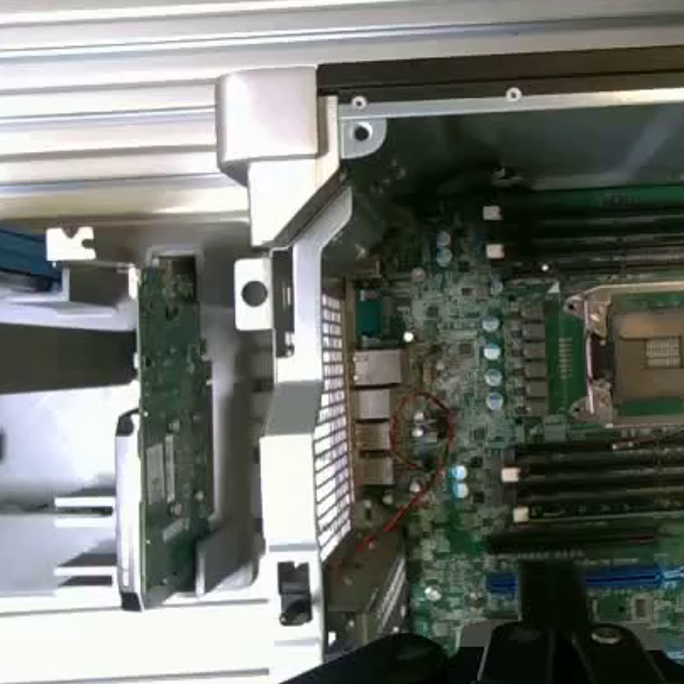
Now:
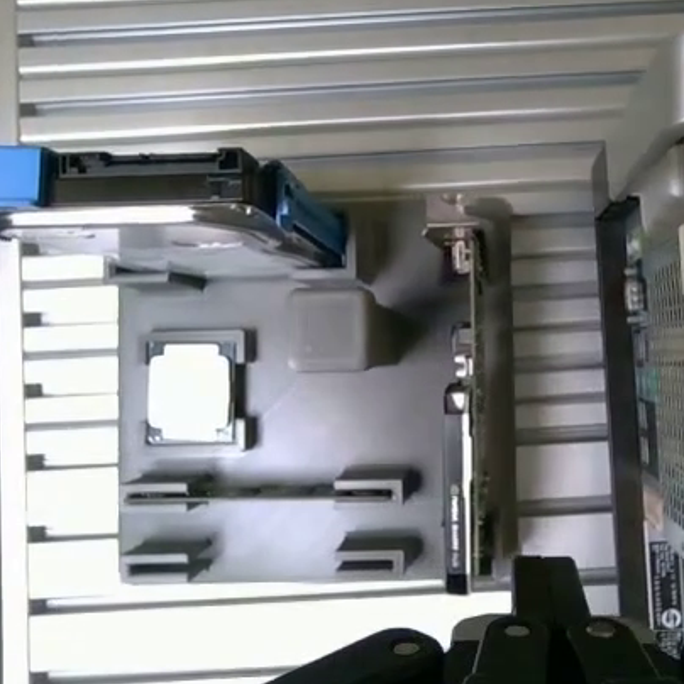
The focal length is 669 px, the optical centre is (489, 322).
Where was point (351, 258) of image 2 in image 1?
[65, 283]
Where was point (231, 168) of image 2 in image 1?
out of view
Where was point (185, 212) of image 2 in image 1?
out of view
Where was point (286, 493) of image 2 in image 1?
[16, 509]
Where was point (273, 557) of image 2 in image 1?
[11, 572]
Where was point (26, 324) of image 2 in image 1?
out of view
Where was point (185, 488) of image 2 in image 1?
out of view
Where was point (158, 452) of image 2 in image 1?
out of view
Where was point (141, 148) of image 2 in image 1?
out of view
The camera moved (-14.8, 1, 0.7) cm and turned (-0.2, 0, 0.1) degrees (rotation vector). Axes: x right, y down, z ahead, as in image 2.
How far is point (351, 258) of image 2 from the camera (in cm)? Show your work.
In image 1: (65, 283)
Lens distortion: small
With the camera's turn undone = (65, 283) rotated by (0.2, 0, -0.1) degrees = (65, 281)
Disparity in x = 65 - 351 = -286 px
Pixels from centre = 65 - 489 = -424 px
Depth = (focal length × move right - pixels from centre × move ahead) / disparity = (669 × (-14.8) - (-424) × 0.7) / (-286) = (-9901.2 - (-296.8)) / (-286) = -9604.4 / (-286) = 33.6 cm
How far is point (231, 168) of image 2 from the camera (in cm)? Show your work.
In image 1: out of view, so can't triangulate
Depth ≈ 22.2 cm
